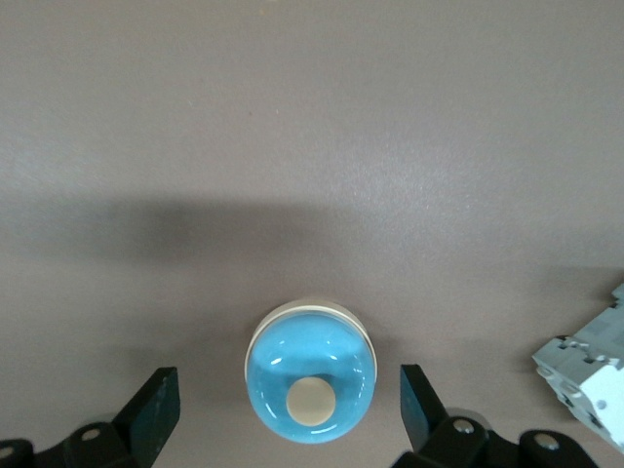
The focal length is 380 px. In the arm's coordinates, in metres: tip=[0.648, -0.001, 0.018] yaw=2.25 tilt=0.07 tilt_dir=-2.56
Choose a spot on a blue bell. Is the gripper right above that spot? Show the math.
Blue bell: pixel (310, 386)
Spot straight below the gripper: (289, 372)
Offset right in the image ≈ 0.009 m
Offset up in the image ≈ 0.000 m
Image right, in the arm's axes = (cos(yaw), sin(yaw)) = (cos(2.25), sin(2.25)) = (-0.628, 0.778)
Image up, in the arm's axes = (-sin(yaw), cos(yaw)) = (-0.778, -0.628)
Move = offset right · image right + offset up · image up = 0.009 · (-0.628, 0.778) + 0.000 · (-0.778, -0.628) = (-0.006, 0.007) m
New position = tip + move = (0.648, -0.001) + (-0.006, 0.007) = (0.642, 0.006) m
Length of the move = √((-0.006)² + 0.007²) = 0.009 m
Lined up (within 0.02 m)? 0.009 < 0.02, so yes
